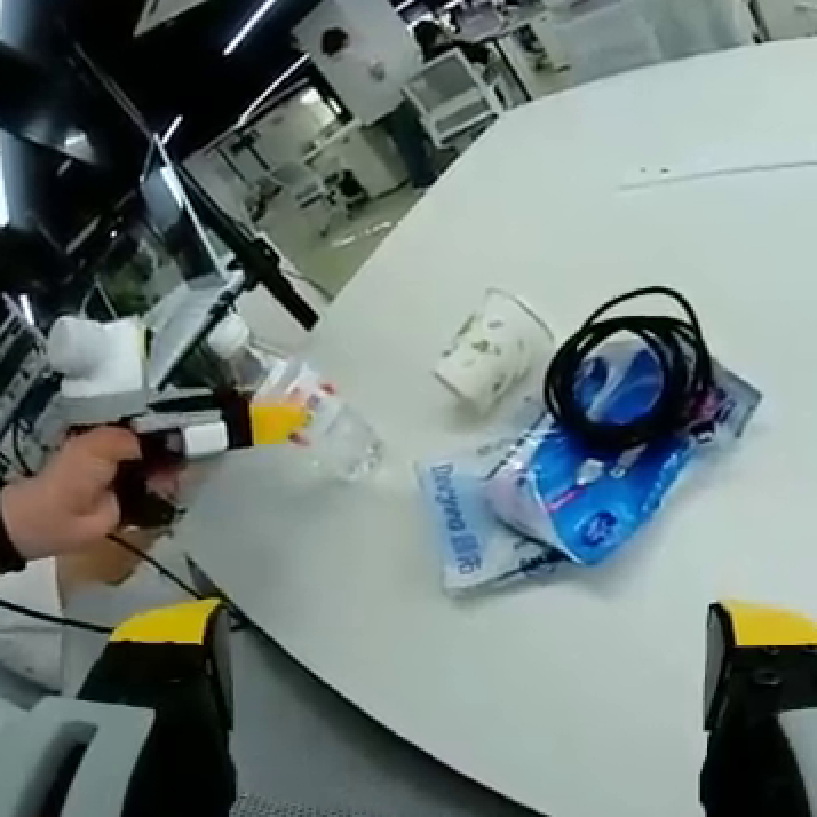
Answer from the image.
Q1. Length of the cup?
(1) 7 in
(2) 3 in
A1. 2

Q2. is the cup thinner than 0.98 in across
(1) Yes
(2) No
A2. 2

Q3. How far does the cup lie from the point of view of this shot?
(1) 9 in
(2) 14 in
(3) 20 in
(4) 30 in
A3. 2

